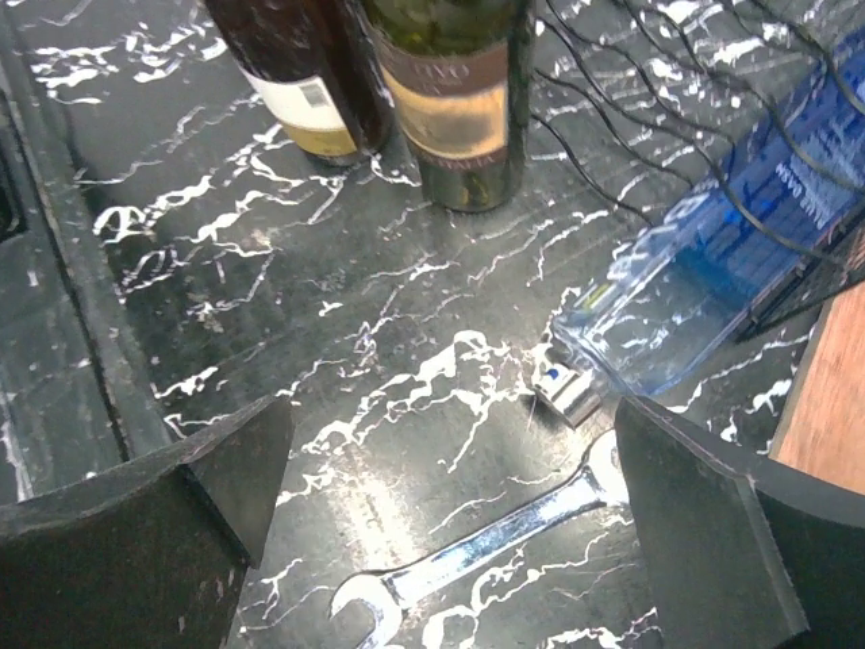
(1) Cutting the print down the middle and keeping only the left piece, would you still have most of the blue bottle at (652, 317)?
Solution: No.
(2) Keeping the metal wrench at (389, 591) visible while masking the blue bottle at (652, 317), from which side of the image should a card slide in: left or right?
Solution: Right.
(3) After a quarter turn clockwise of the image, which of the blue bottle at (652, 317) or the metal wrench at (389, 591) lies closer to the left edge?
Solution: The metal wrench.
